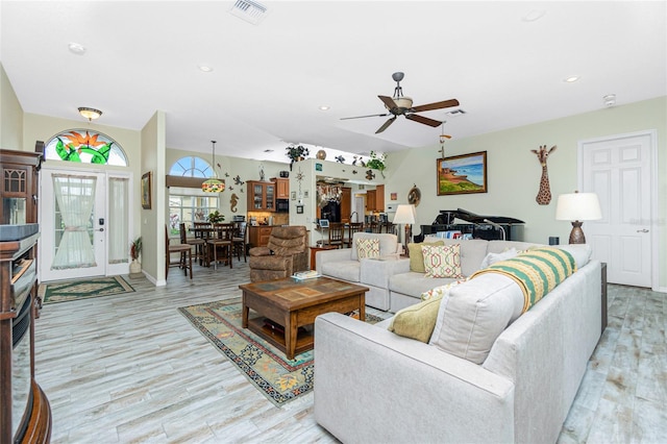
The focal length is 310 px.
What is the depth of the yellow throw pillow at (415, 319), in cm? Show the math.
Endpoints: (438, 295), (425, 343)
Physical span ≈ 21.2 cm
Span in the image = √((438 − 425)² + (343 − 295)²) = 50 px
Distance from the camera = focal length × physical span ÷ span in the image = 310 × 21.2 ÷ 50 = 131.4 cm
